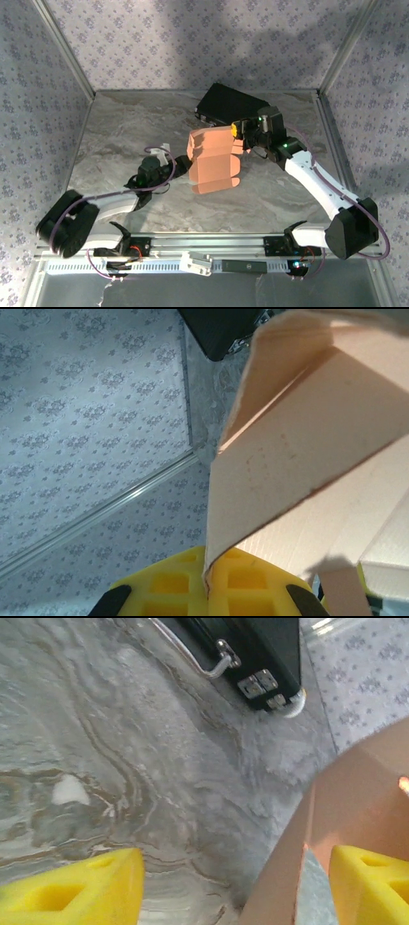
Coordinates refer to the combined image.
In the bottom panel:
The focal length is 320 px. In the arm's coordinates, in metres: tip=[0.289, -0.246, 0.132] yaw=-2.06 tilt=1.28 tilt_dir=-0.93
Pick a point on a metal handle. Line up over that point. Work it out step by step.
Metal handle: pixel (173, 639)
Where the gripper would land: (33, 899)
Error right in the picture ≈ 0.040 m
Error up in the picture ≈ 0.224 m
Picture right, in the arm's axes = (cos(yaw), sin(yaw)) = (cos(-2.06), sin(-2.06)) = (-0.470, -0.883)
Picture up, in the arm's axes = (-sin(yaw), cos(yaw)) = (0.883, -0.470)
Move = error right · picture right + error up · picture up = 0.040 · (-0.470, -0.883) + 0.224 · (0.883, -0.470) = (0.179, -0.141) m
Target = tip + move = (0.289, -0.246) + (0.179, -0.141) = (0.468, -0.387) m
Length of the move = √(0.179² + (-0.141)²) = 0.228 m
Already lined up (within 0.02 m)? 0.228 ≥ 0.02, so no
